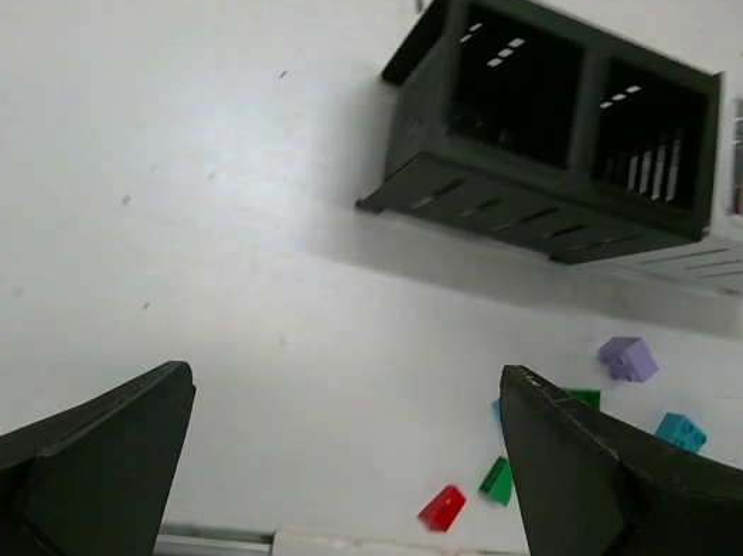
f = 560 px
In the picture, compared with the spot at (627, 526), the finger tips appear higher.
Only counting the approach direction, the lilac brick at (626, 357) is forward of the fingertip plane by 172 mm.
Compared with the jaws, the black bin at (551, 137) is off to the right.
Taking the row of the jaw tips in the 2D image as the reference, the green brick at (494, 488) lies below it.
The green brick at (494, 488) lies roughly 316 mm from the fingertips.
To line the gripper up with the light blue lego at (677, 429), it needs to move 270 mm to the right.
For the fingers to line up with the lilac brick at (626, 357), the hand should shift 214 mm to the right.
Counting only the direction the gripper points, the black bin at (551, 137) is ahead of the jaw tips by 218 mm.
